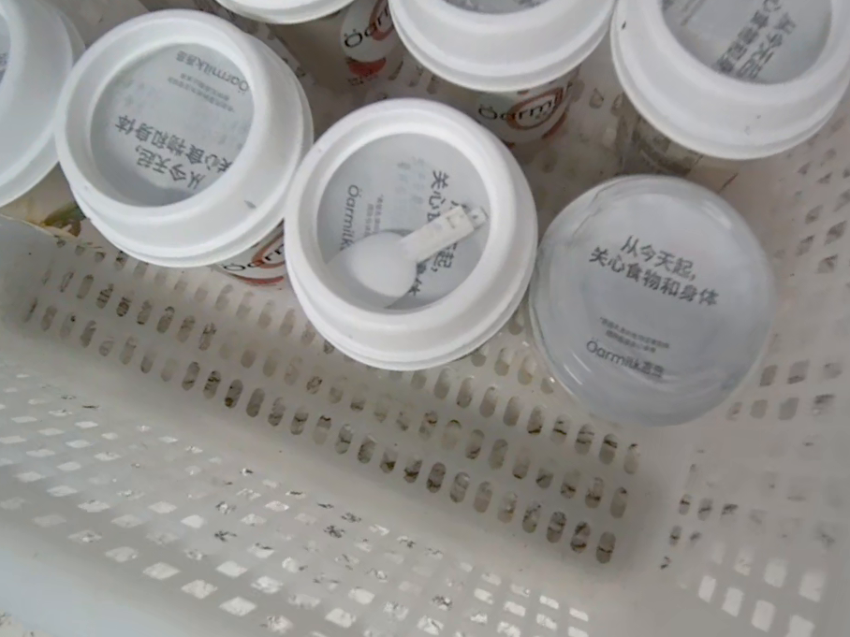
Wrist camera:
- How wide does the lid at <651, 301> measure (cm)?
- 7.0 centimetres
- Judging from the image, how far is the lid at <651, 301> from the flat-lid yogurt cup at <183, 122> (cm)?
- 14.3 centimetres
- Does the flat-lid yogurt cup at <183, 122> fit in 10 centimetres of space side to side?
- yes
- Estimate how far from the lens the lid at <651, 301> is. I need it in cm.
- 18.8 centimetres
